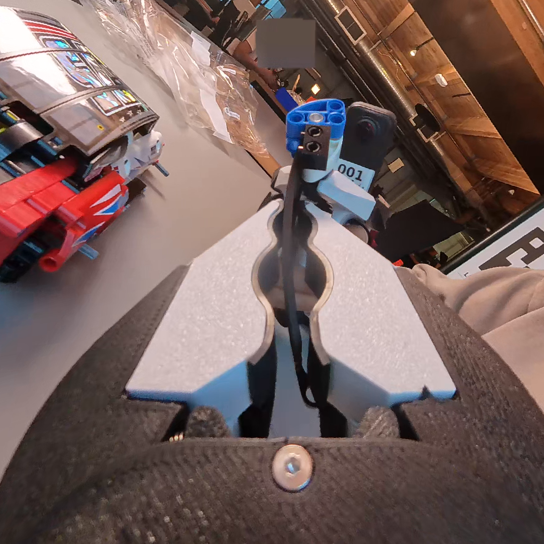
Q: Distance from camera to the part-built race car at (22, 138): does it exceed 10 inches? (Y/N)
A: N
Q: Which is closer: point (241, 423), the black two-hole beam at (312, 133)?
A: When point (241, 423) and the black two-hole beam at (312, 133) are compared by distance to the camera, the closer is the black two-hole beam at (312, 133).
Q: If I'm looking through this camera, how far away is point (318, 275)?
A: From where the picture was taken, point (318, 275) is about 4.0 inches away.
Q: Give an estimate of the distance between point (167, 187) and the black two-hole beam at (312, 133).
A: The estimated distance from the black two-hole beam at (312, 133) to point (167, 187) is 9.4 inches.
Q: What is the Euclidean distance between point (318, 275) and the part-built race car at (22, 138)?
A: The Euclidean distance from point (318, 275) to the part-built race car at (22, 138) measures 5.1 inches.
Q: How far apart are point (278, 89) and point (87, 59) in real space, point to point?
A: The distance of point (278, 89) from point (87, 59) is about 112.1 inches.
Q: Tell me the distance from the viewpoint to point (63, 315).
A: The camera is separated from point (63, 315) by 6.7 inches.
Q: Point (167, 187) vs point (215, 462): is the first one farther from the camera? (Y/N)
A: Y
